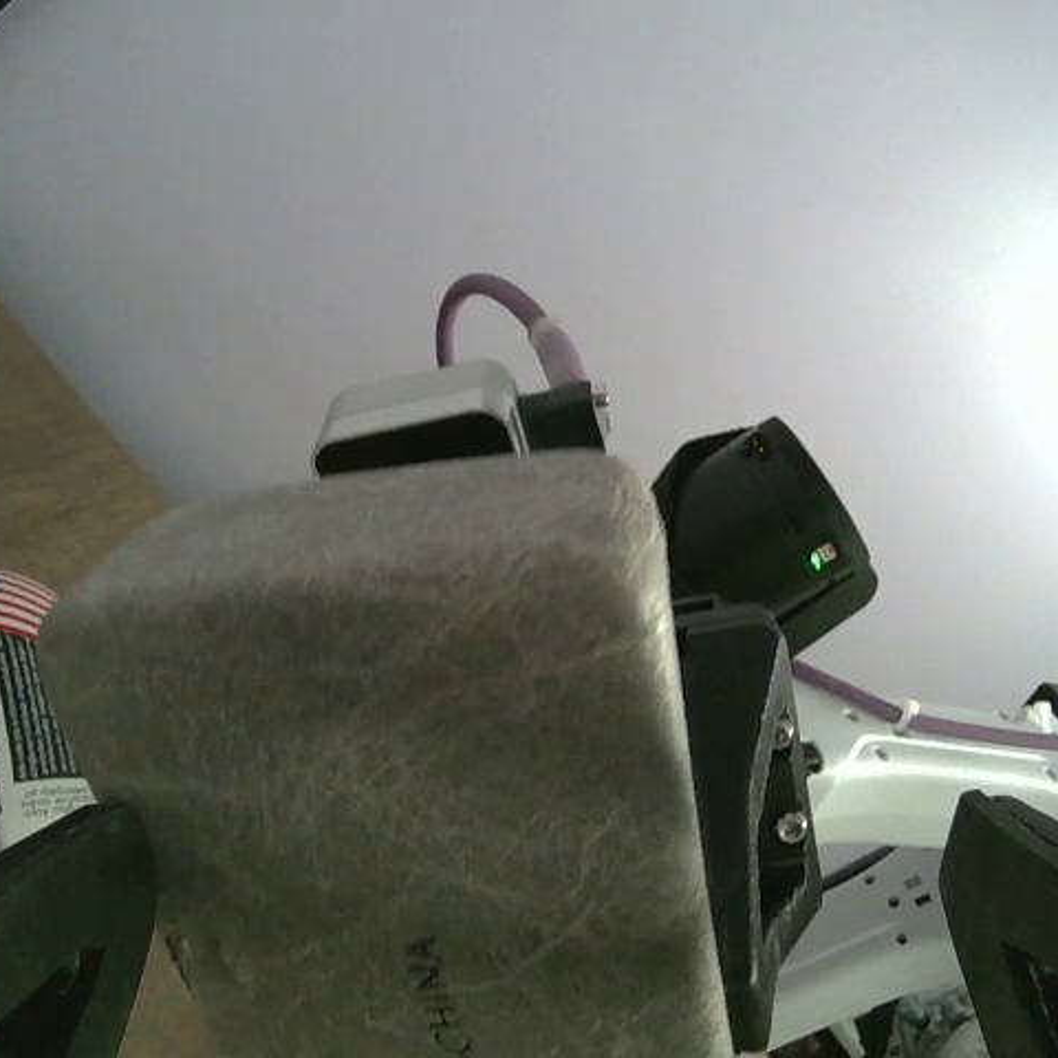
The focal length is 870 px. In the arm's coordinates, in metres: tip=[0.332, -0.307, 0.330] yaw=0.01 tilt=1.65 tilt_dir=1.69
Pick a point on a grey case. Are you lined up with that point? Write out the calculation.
Grey case: pixel (380, 699)
Spot straight below the gripper: (372, 960)
Error right in the image: about -0.028 m
Error up in the image: about -0.007 m (measured parallel to the ground, though from here the point appears above the landing spot)
Image right, in the arm's axes = (cos(yaw), sin(yaw)) = (cos(0.01), sin(0.01)) = (1.000, 0.010)
Image up, in the arm's axes = (-sin(yaw), cos(yaw)) = (-0.010, 1.000)
Move = error right * image right + error up * image up = -0.028 * (1.000, 0.010) + (-0.007) * (-0.010, 1.000) = (-0.028, -0.007) m
Goal = tip + move = (0.332, -0.307) + (-0.028, -0.007) = (0.304, -0.314) m
Distance to move = sqrt((-0.028)^2 + (-0.007)^2) = 0.029 m
Lined up (within 0.02 m)? 0.029 >= 0.02, so no
